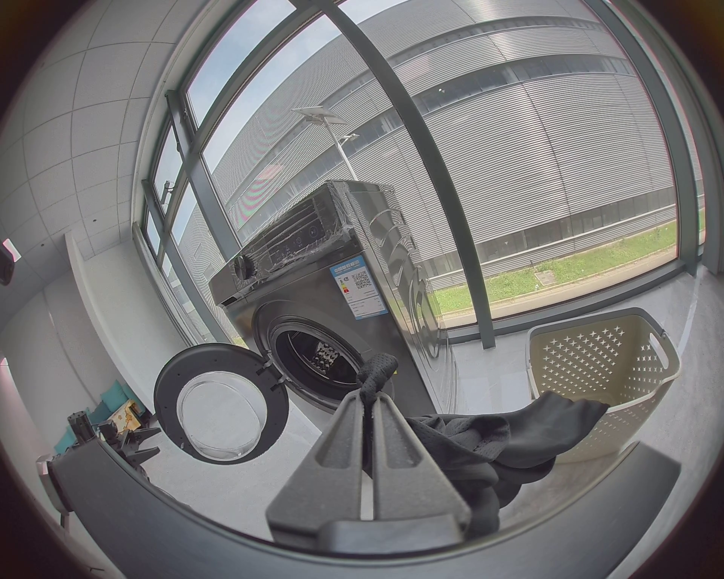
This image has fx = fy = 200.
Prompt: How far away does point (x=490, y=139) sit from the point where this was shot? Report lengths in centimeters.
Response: Estimated at 57 cm.

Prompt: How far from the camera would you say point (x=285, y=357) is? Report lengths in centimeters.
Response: I'd say 61 cm.

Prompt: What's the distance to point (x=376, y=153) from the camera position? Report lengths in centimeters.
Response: Roughly 78 cm.

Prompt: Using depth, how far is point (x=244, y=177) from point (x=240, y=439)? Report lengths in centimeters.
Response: Straight line: 149 cm.

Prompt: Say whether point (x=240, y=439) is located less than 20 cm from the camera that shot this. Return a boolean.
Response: False

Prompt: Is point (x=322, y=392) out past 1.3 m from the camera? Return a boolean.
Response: False

